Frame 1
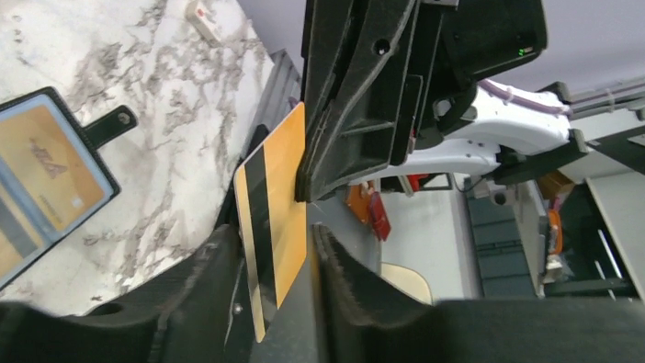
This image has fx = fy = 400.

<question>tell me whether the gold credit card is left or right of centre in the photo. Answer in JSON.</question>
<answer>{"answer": "left"}</answer>
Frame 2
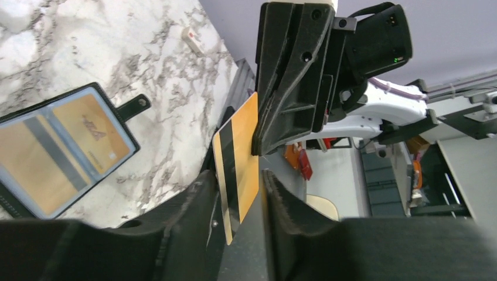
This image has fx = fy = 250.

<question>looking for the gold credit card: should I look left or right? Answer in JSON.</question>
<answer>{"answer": "left"}</answer>
